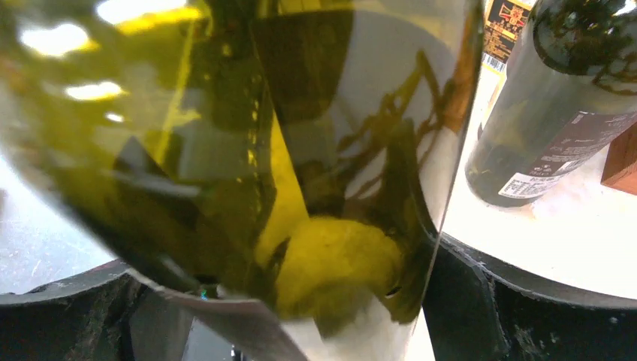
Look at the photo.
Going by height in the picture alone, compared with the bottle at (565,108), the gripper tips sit lower.
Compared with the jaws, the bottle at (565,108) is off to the right.
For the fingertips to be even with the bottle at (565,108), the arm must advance 53 mm.
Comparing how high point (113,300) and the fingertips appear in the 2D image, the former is lower.
